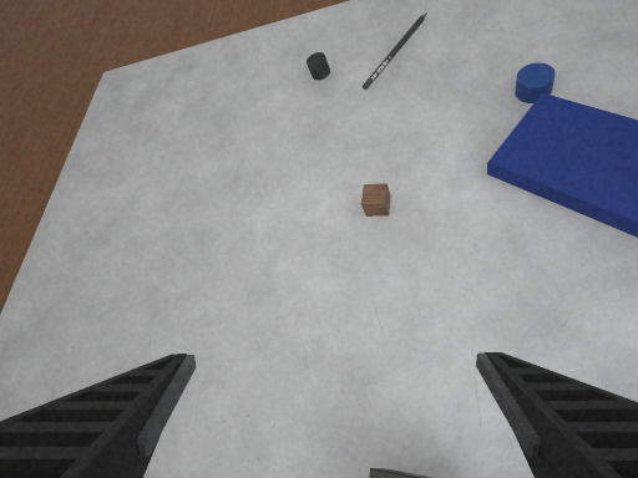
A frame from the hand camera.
[request] how far away is the spot at pixel x=145, y=263 from the camera in this shot
[reply] 510 millimeters from the camera.
[request] What's the distance to the pen at pixel x=394, y=51 from the camera position?
[reply] I'd say 537 millimeters.
[request] At what distance from the camera does the block at pixel x=375, y=199 appear?
[reply] It's roughly 416 millimeters from the lens.
[request] how far the block at pixel x=375, y=199 from the box at pixel x=575, y=159
[reply] My estimate is 183 millimeters.
[request] Please tell me the depth of the cylinder at pixel x=533, y=81 as seen from the camera.
[reply] About 427 millimeters from the camera.
[request] Which lies at a shorter distance from the camera: the spot at pixel x=86, y=164 or the box at pixel x=575, y=159?
[reply] That's the box at pixel x=575, y=159.
[request] Estimate the camera's range to the spot at pixel x=363, y=263.
[reply] 415 millimeters.
